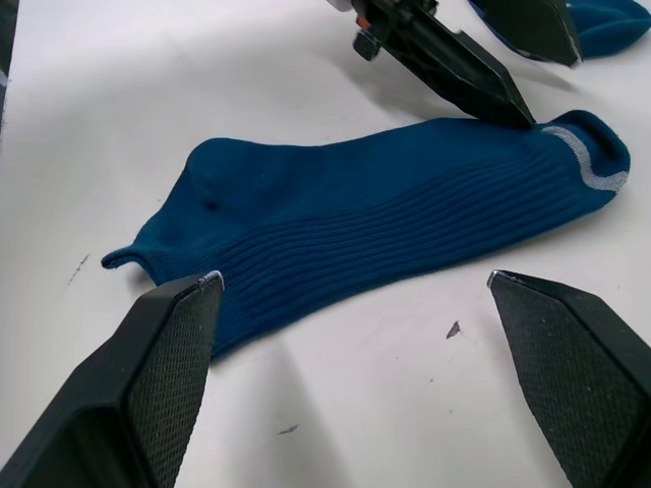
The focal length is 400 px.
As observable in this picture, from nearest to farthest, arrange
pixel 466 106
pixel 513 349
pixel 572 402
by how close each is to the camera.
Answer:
pixel 572 402
pixel 513 349
pixel 466 106

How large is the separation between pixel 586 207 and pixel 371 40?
119mm

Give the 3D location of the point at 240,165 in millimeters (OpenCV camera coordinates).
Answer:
(-37, -34, 175)

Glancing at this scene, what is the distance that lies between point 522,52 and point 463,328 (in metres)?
0.171

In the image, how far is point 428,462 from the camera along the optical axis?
11.0cm

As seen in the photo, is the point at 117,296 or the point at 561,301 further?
the point at 117,296

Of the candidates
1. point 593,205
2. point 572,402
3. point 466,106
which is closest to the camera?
point 572,402

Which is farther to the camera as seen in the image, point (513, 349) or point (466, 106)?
point (466, 106)

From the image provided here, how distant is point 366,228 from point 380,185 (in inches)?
0.97

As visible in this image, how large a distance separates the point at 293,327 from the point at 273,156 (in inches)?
3.19

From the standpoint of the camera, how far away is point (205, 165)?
17.4 centimetres

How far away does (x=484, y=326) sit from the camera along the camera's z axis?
0.435 ft

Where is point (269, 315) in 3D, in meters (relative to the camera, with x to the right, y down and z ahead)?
(-0.020, 0.026, 0.142)

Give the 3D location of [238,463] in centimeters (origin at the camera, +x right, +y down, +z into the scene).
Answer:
(-2.6, 6.5, 11.7)

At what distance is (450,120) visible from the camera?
0.627ft

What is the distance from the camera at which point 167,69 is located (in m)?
0.261

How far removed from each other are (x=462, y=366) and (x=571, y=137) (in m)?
0.103

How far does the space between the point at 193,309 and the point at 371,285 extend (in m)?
0.077

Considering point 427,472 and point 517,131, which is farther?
point 517,131

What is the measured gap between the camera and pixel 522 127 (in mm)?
178

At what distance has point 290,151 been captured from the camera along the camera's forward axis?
183 mm

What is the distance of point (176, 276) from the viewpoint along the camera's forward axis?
5.67 inches

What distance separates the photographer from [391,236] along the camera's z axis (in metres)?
0.155
